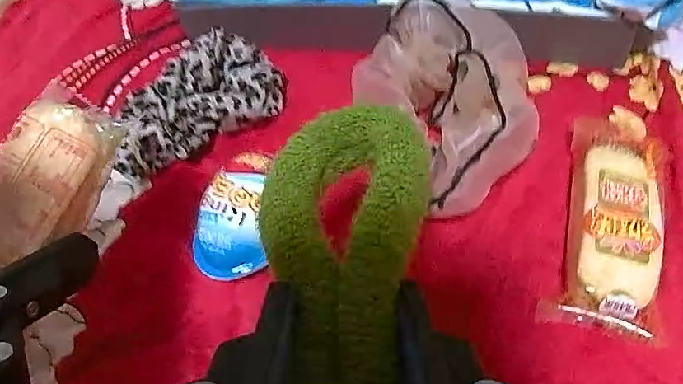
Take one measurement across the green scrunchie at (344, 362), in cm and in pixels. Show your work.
Actual span ≈ 3.4 cm
Opposite edges: (268, 258), (400, 279)
Span in the image = √((400 − 268)² + (279 − 258)²) = 134 px
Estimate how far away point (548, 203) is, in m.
0.224
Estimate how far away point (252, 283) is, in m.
0.224
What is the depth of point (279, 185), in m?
0.134
